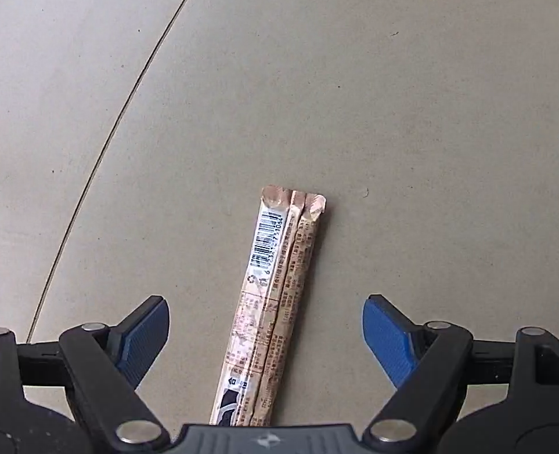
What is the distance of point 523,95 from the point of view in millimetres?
210

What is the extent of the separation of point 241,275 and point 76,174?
0.345ft

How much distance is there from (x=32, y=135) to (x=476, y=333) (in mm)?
266

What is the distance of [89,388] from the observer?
0.233ft

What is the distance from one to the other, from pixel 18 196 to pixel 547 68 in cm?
32.2

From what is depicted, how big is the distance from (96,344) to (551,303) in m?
0.218

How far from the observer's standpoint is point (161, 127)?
21.5 centimetres

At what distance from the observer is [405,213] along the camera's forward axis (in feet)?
0.675

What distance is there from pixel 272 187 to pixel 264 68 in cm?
6.5

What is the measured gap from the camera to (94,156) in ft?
0.702

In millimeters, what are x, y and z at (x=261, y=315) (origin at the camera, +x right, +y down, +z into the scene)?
(-8, 42, 200)

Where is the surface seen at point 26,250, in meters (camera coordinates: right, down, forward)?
(-0.140, 0.015, 0.210)

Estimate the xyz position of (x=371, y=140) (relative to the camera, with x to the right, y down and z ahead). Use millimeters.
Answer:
(47, -43, 210)

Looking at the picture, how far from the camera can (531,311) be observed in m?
0.198

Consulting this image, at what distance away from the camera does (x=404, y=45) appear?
8.47 inches

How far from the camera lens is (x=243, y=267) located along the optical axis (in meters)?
0.205

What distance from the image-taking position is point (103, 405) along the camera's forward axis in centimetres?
6.7

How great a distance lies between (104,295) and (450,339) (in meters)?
0.172
